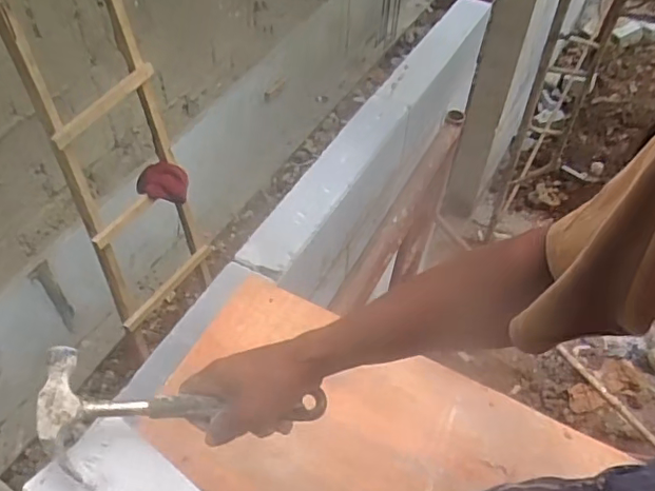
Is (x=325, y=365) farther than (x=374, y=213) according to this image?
No

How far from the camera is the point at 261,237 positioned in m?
1.183

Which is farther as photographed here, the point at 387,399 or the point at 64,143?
the point at 64,143

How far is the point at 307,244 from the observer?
4.142 ft

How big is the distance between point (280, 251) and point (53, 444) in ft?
2.471

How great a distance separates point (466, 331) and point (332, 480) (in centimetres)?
33.2

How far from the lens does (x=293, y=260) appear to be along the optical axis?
4.092 ft

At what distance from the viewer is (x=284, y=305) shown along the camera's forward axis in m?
0.884

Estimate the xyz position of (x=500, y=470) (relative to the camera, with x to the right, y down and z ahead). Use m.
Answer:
(0.219, 0.285, 0.745)

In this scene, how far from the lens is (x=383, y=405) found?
79.0cm

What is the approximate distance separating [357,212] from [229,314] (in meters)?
0.573

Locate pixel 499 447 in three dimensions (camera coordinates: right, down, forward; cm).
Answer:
(22.4, 26.4, 76.9)

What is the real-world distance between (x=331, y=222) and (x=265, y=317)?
0.469 meters

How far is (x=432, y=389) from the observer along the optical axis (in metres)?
0.812

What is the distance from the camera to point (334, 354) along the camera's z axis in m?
0.511

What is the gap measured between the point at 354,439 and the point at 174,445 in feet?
0.761

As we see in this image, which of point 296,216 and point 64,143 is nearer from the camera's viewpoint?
point 296,216

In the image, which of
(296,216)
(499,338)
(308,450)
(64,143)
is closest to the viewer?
(499,338)

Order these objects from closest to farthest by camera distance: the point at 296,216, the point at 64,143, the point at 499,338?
the point at 499,338
the point at 296,216
the point at 64,143

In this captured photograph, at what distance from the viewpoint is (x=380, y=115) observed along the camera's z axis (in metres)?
1.444

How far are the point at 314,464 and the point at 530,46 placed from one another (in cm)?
224.3

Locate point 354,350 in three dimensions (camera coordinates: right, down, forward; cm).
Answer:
(2.4, 9.1, 51.0)

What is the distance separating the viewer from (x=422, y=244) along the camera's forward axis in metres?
1.676
